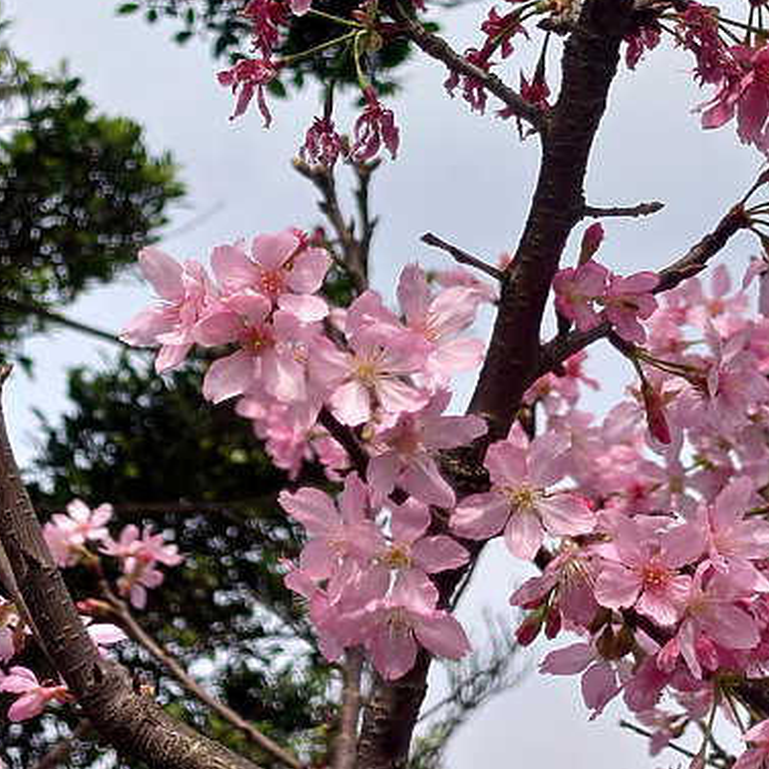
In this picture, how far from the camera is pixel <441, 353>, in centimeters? 34.8 cm, roughly.
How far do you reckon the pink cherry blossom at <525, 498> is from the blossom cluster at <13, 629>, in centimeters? Close to 18.1 cm.
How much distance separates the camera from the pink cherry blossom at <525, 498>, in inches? It's 14.0 in away.
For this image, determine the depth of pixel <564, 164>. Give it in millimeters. 373 mm or so.
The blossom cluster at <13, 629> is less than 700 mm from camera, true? Yes
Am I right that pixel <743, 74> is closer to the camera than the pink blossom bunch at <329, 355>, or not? No
